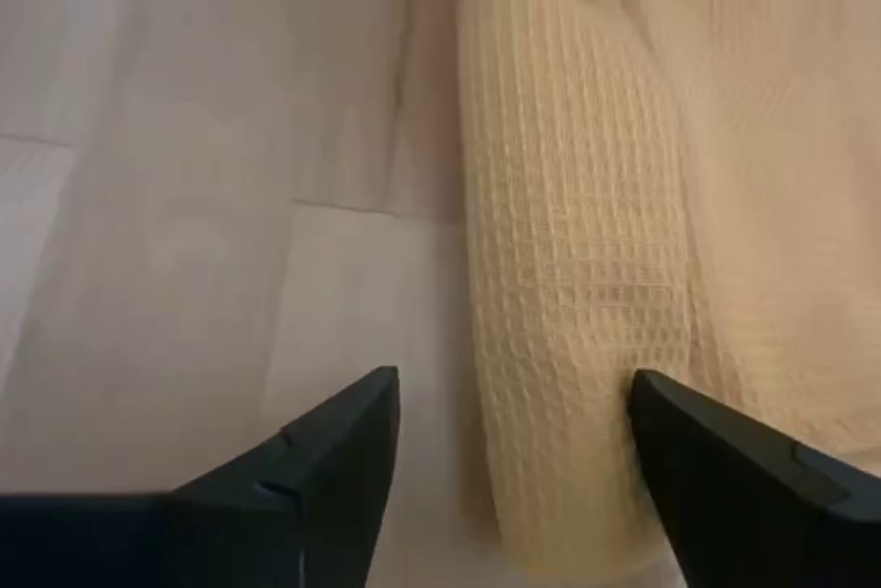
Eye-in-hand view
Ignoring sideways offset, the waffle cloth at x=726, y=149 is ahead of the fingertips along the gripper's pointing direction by 5.8cm.
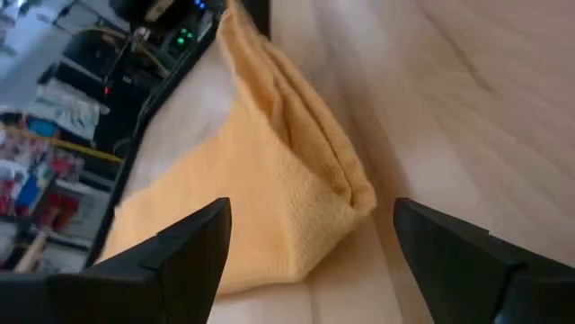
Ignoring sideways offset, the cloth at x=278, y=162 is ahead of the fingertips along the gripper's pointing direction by 4.7cm.
